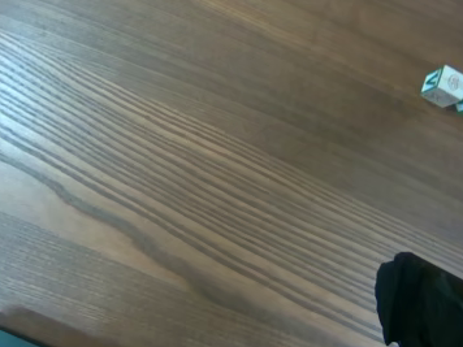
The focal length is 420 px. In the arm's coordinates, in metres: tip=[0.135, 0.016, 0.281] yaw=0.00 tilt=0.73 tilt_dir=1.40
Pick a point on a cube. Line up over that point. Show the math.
Cube: at (444, 83)
Spot straight below the gripper: (135, 249)
Gap right in the picture ≈ 0.311 m
Gap up in the picture ≈ 0.168 m
Picture right, in the arm's axes = (cos(yaw), sin(yaw)) = (cos(0.00), sin(0.00)) = (1.000, 0.000)
Picture up, in the arm's axes = (-sin(yaw), cos(yaw)) = (0.000, 1.000)
Move = gap right · picture right + gap up · picture up = 0.311 · (1.000, 0.000) + 0.168 · (0.000, 1.000) = (0.311, 0.168) m
Target = tip + move = (0.135, 0.016) + (0.311, 0.168) = (0.446, 0.184) m
Distance to move = √(0.311² + 0.168²) = 0.353 m
Lined up before moving (within 0.02 m)? 0.353 ≥ 0.02, so no
